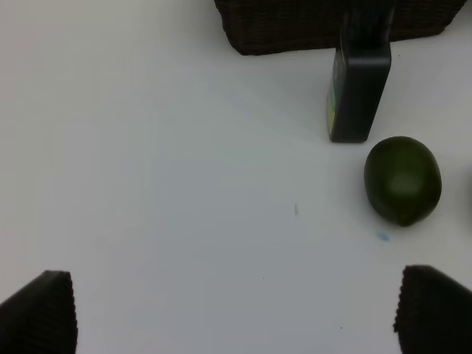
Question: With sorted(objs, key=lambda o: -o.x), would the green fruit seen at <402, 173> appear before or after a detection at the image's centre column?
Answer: Before

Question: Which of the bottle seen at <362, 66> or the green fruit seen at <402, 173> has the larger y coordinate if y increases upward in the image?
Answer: The bottle

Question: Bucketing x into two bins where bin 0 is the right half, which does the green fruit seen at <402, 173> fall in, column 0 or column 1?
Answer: Column 0

